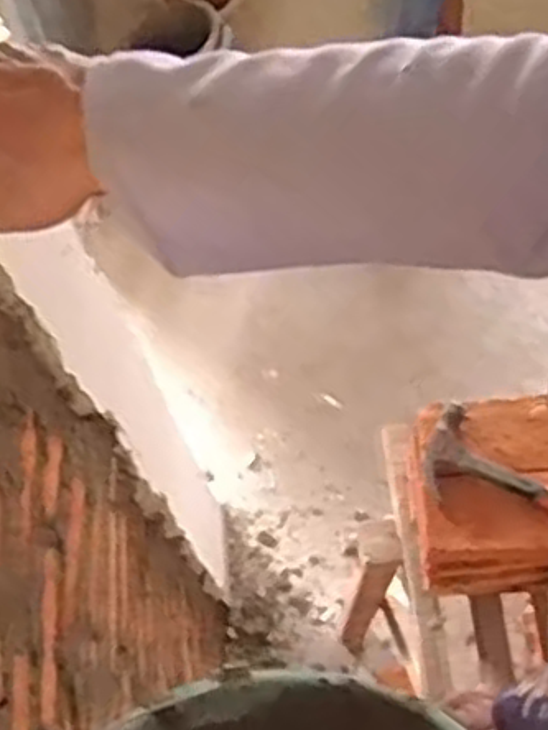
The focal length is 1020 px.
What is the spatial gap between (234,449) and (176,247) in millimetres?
1879

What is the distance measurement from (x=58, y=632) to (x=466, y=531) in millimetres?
506

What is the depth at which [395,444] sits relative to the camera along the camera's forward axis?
4.821 ft

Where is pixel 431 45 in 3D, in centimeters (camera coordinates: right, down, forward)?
(6.3, -12.7, 40.9)

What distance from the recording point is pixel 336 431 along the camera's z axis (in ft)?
7.969

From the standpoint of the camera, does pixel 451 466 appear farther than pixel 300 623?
No

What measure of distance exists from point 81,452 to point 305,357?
4.510 ft

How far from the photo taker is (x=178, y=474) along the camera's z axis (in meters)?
2.261

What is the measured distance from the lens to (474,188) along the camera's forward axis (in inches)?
15.71

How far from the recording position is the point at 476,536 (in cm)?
119.9

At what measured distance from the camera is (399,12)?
6.654ft

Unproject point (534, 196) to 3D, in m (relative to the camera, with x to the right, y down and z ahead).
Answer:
(0.099, -0.064, 0.387)

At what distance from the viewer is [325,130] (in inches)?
15.91

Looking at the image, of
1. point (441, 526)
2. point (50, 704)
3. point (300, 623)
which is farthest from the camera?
point (300, 623)

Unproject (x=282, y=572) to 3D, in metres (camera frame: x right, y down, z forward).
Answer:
(0.018, 0.460, 2.220)

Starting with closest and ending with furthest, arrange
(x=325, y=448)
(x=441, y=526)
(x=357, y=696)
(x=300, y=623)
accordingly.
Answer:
(x=357, y=696) < (x=441, y=526) < (x=300, y=623) < (x=325, y=448)

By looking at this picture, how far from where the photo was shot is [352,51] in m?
0.400

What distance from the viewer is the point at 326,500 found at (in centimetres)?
227.4

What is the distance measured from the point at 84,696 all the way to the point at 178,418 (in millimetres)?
1341

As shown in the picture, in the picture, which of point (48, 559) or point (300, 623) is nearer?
point (48, 559)

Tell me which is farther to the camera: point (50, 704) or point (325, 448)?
point (325, 448)

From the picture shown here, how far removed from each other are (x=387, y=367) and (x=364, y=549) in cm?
102.9

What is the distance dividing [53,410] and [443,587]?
0.577m
